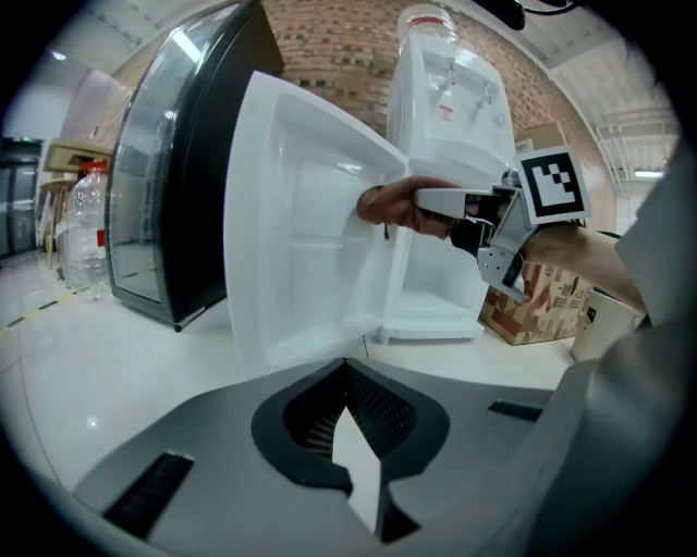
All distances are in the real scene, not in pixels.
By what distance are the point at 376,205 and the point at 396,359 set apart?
1.004ft

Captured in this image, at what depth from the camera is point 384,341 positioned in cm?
36.1

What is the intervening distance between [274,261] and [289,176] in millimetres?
103

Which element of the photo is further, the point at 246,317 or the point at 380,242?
the point at 380,242

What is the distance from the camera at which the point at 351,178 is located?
0.769 ft

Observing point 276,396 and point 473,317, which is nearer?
point 276,396

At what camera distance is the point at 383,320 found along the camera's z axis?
0.35 metres

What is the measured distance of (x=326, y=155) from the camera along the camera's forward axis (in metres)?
0.19

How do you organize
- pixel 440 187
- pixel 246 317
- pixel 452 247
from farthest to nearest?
pixel 452 247 → pixel 440 187 → pixel 246 317

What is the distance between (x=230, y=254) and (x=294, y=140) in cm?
15.1

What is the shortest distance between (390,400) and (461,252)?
1.716 feet

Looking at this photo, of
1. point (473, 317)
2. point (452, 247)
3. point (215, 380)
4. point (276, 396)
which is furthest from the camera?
point (452, 247)

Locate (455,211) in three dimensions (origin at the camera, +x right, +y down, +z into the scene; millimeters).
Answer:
(120, -73, 157)

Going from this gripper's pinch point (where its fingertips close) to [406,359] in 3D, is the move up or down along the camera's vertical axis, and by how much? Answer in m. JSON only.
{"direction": "down", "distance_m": 0.127}

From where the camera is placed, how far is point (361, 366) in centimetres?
9.1

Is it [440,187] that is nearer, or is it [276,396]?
[276,396]

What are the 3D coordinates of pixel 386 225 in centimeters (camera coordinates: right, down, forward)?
(7.0, -9.7, 29.8)

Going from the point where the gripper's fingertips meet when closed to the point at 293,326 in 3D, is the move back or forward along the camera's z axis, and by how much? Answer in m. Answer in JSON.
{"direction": "forward", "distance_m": 0.123}

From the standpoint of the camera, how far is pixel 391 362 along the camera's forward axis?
1.031 ft

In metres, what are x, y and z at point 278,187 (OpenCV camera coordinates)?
(-0.078, -0.099, 0.160)

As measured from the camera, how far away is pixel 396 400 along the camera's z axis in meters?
0.06

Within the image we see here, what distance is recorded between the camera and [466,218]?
15.1 centimetres

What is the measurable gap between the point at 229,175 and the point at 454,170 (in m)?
0.38

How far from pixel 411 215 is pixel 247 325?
24.3cm

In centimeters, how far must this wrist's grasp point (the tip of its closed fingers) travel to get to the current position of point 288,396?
6.0

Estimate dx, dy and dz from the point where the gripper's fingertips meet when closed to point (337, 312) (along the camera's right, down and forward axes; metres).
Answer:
(-0.030, 0.013, 0.188)

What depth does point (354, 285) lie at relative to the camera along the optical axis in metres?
0.31
